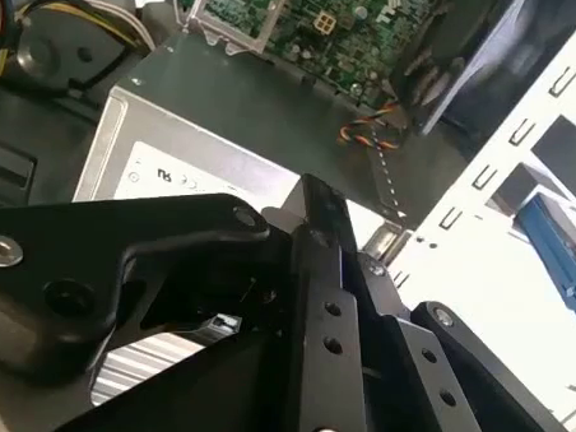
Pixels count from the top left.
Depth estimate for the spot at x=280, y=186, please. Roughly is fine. Around 222 millimeters.
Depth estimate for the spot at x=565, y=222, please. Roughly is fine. Around 343 millimeters.
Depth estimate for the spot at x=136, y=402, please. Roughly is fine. Around 65 millimeters.
